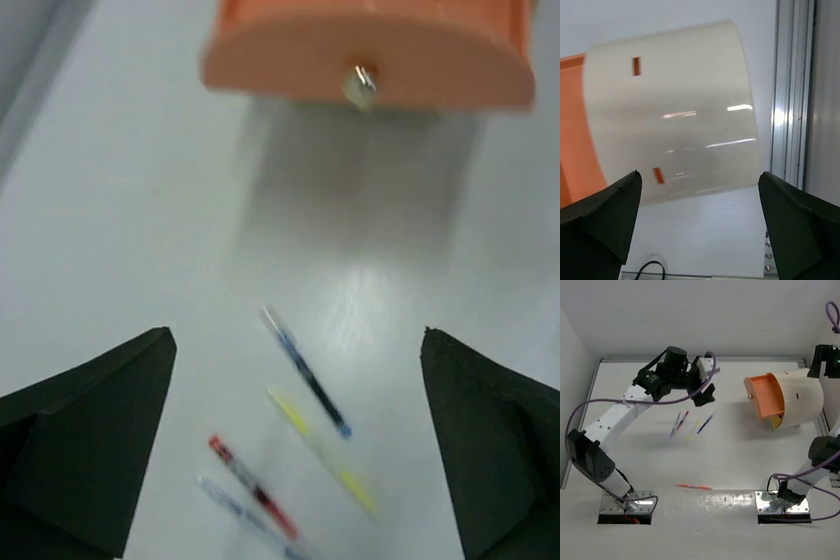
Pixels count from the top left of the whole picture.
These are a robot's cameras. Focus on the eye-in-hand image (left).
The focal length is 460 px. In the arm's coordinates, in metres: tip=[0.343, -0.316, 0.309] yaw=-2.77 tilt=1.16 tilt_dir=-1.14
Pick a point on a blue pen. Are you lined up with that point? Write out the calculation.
Blue pen: at (306, 383)
Spot straight below the gripper: (346, 390)
Gap right in the image ~ -0.037 m
Gap up in the image ~ 0.007 m
Image right, in the arm's axes = (cos(yaw), sin(yaw)) = (cos(-2.77), sin(-2.77)) = (-0.932, -0.363)
Image up, in the arm's axes = (-sin(yaw), cos(yaw)) = (0.363, -0.932)
Move = gap right * image right + gap up * image up = -0.037 * (-0.932, -0.363) + 0.007 * (0.363, -0.932) = (0.037, 0.007) m
Goal = tip + move = (0.343, -0.316) + (0.037, 0.007) = (0.380, -0.309) m
Distance to move = sqrt(0.037**2 + 0.007**2) = 0.038 m
Lined up (within 0.02 m)? 0.038 >= 0.02, so no
